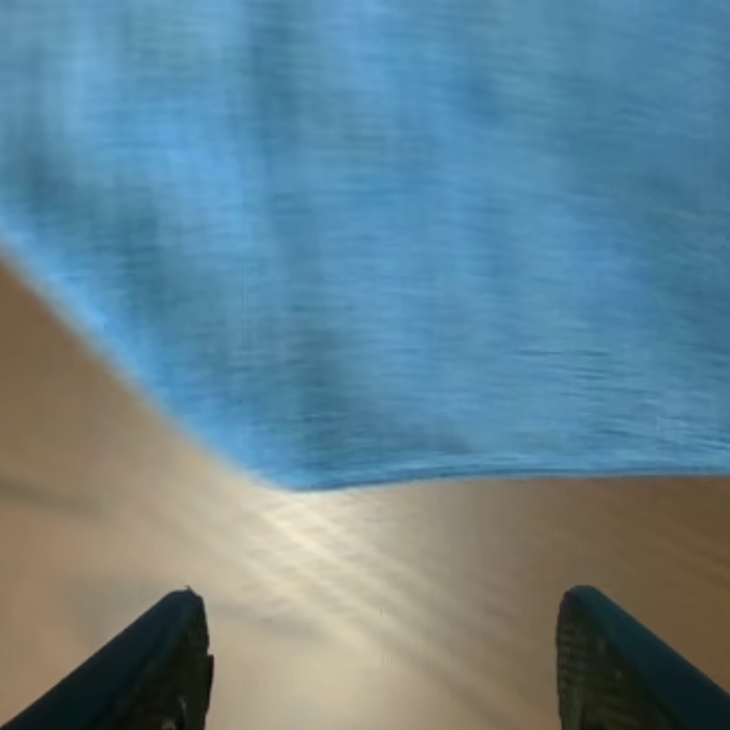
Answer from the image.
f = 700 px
Where is the cloth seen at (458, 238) left-right relative to the gripper fingers, and how far? Give it in inches. Right 0.8in.
How far is the cloth in front of your fingers, counting only the direction they point? Give it in inches. Approximately 4.3in.
How far should the fingers shift up or down, in the wrist frame, to be in line with the cloth? Give it in inches. Up 1.2in.
